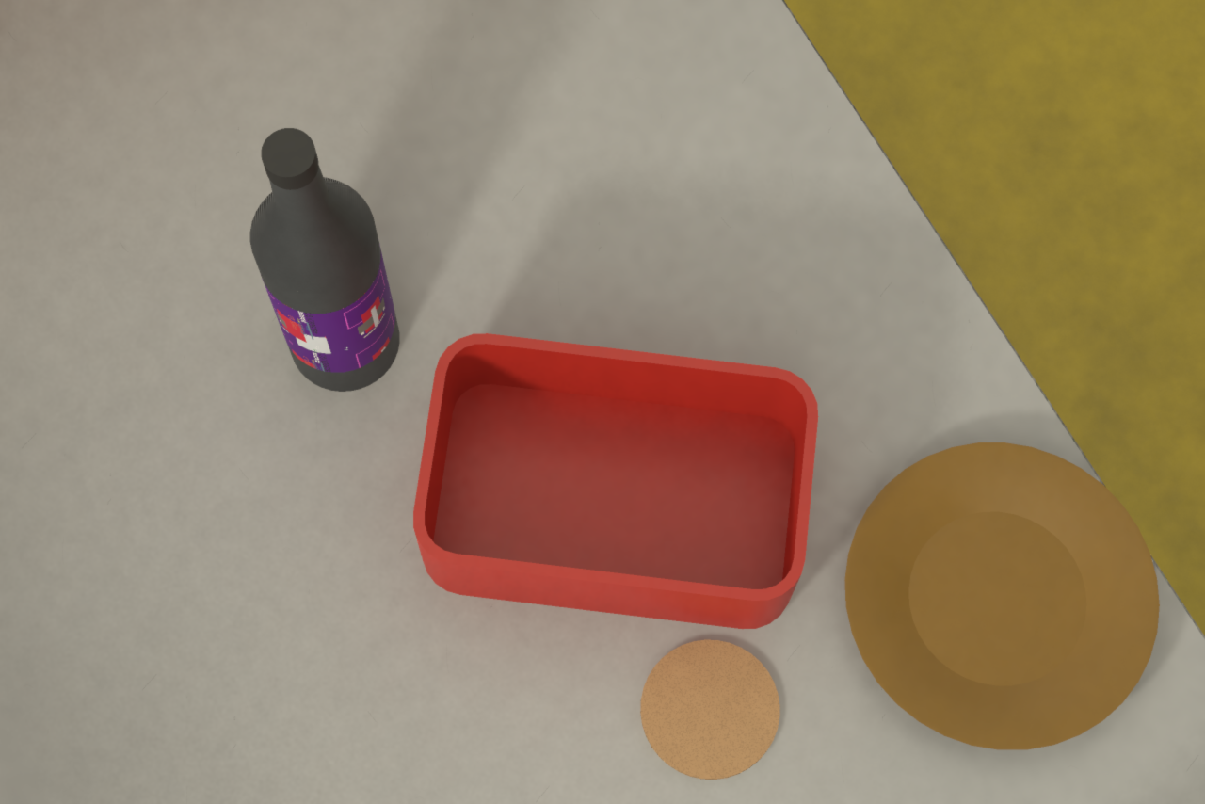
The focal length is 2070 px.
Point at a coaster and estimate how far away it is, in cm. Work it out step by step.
Position in the image: (710, 709)
Edges: (640, 709), (779, 709)
Apparent size = 779 - 640 = 139 px
True size: about 9.0 cm
Depth = focal length * true size / apparent size = 2070 * 9.0 / 139 = 134.0 cm
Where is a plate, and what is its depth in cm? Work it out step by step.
Position in the image: (1002, 596)
Edges: (858, 524), (1144, 667)
Apparent size = sqrt((1144 - 858)^2 + (667 - 524)^2) = 320 px
True size: about 20.6 cm
Depth = focal length * true size / apparent size = 2070 * 20.6 / 320 = 133.3 cm
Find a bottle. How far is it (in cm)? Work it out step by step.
Position in the image: (323, 269)
Edges: (262, 278), (378, 239)
Apparent size = sqrt((378 - 262)^2 + (278 - 239)^2) = 122 px
True size: about 7.3 cm
Depth = focal length * true size / apparent size = 2070 * 7.3 / 122 = 123.9 cm
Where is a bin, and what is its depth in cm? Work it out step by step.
Position in the image: (616, 480)
Edges: (422, 458), (809, 504)
Apparent size = sqrt((809 - 422)^2 + (504 - 458)^2) = 390 px
True size: about 24.7 cm
Depth = focal length * true size / apparent size = 2070 * 24.7 / 390 = 131.1 cm
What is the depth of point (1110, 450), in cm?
214.7
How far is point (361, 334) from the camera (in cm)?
133.3
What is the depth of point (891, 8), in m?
2.31
